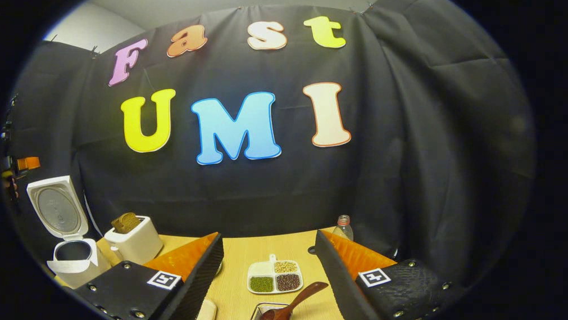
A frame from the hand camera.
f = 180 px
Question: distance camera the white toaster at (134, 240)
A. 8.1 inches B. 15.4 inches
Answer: B

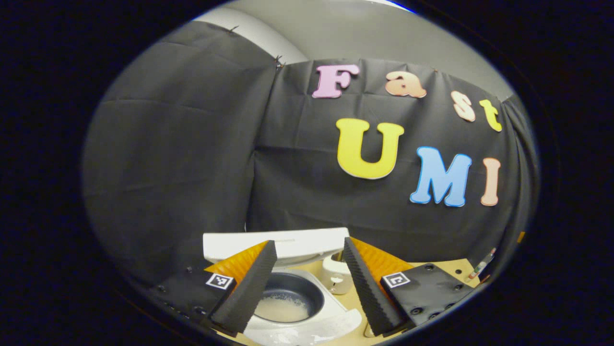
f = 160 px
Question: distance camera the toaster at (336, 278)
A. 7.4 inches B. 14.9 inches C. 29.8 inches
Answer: B

